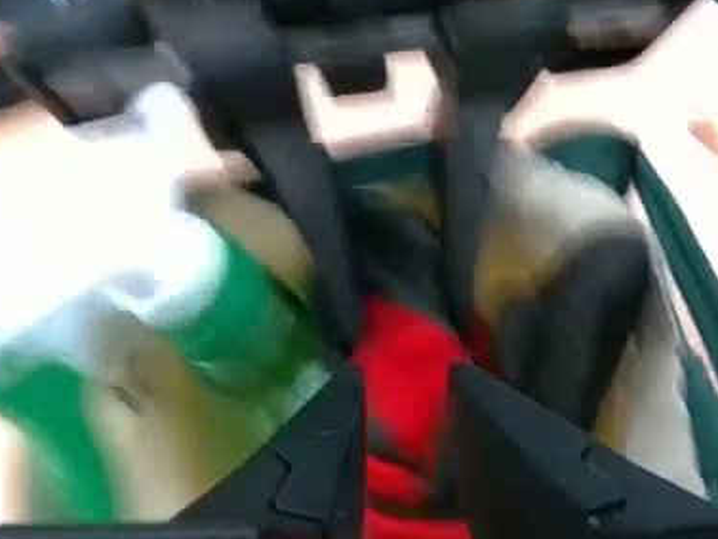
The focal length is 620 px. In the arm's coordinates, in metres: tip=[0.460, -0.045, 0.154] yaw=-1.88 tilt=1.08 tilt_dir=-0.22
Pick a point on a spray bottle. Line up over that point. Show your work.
Spray bottle: at (204, 311)
Spot straight below the gripper: (413, 452)
Offset right in the picture ≈ -0.043 m
Offset up in the picture ≈ 0.030 m
Picture right, in the arm's axes = (cos(yaw), sin(yaw)) = (cos(-1.88), sin(-1.88)) = (-0.304, -0.953)
Picture up, in the arm's axes = (-sin(yaw), cos(yaw)) = (0.953, -0.304)
Move = offset right · picture right + offset up · picture up = -0.043 · (-0.304, -0.953) + 0.030 · (0.953, -0.304) = (0.042, 0.032) m
New position = tip + move = (0.460, -0.045) + (0.042, 0.032) = (0.502, -0.013) m
Length of the move = √(0.042² + 0.032²) = 0.053 m
Lined up to begin with (within 0.02 m)? 0.053 ≥ 0.02, so no
